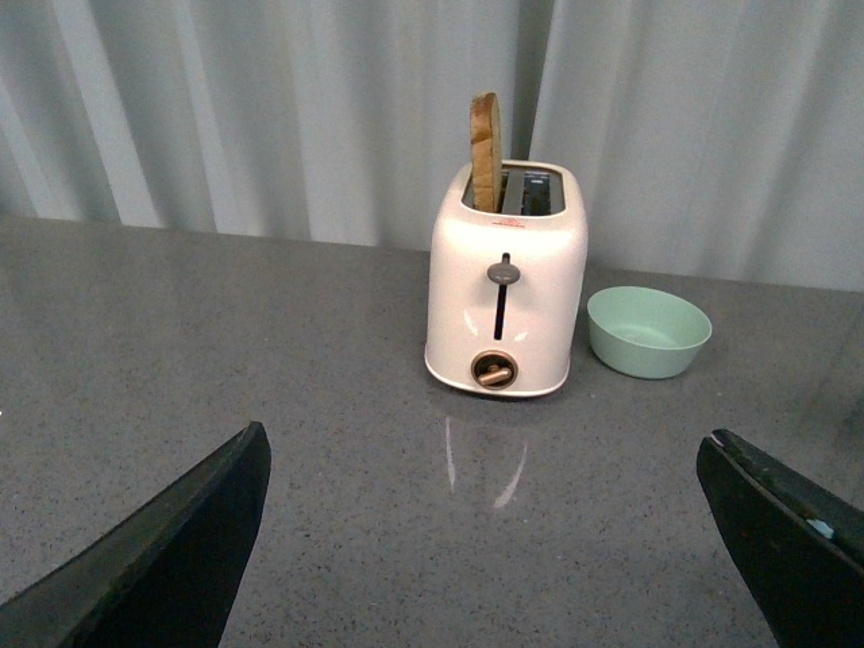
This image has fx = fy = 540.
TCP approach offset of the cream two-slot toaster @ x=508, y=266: 11 inches
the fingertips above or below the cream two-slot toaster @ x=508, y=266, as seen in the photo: below
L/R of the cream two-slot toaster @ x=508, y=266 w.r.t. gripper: right
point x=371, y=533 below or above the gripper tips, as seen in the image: below
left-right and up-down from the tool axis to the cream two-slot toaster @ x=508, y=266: right: 2 inches / down: 3 inches
